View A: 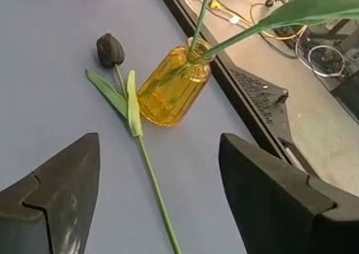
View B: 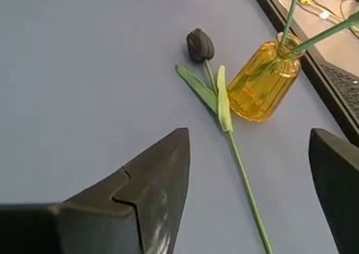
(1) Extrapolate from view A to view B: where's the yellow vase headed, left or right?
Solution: Right.
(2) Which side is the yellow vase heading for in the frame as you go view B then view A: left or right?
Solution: Left.
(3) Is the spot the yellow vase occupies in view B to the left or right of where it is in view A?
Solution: Right.
